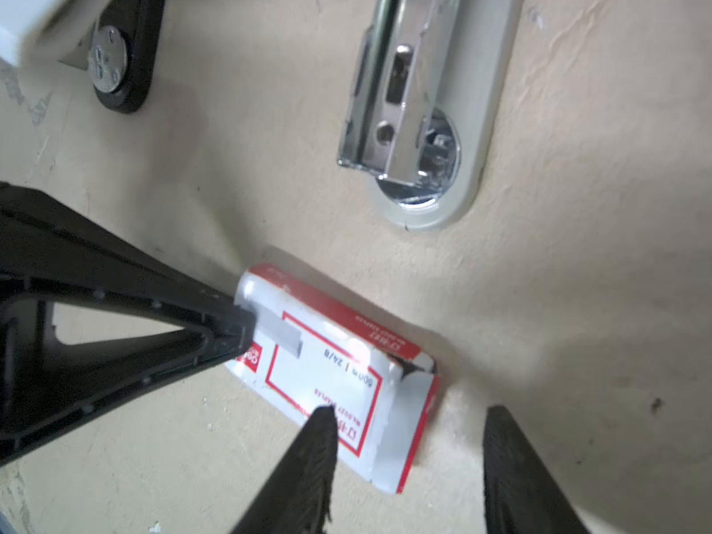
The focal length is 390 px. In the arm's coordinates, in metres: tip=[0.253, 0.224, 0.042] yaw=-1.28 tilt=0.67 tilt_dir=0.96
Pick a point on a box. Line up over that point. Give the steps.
Box: pixel (322, 355)
Spot straight below the gripper: (442, 394)
Offset right in the picture ≈ -0.038 m
Offset up in the picture ≈ 0.009 m
Picture right, in the arm's axes = (cos(yaw), sin(yaw)) = (cos(-1.28), sin(-1.28)) = (0.287, -0.958)
Picture up, in the arm's axes = (-sin(yaw), cos(yaw)) = (0.958, 0.287)
Move = offset right · picture right + offset up · picture up = -0.038 · (0.287, -0.958) + 0.009 · (0.958, 0.287) = (-0.002, 0.039) m
New position = tip + move = (0.253, 0.224) + (-0.002, 0.039) = (0.251, 0.263) m
Distance to move = √((-0.002)² + 0.039²) = 0.039 m
Already lined up (within 0.02 m)? 0.039 ≥ 0.02, so no
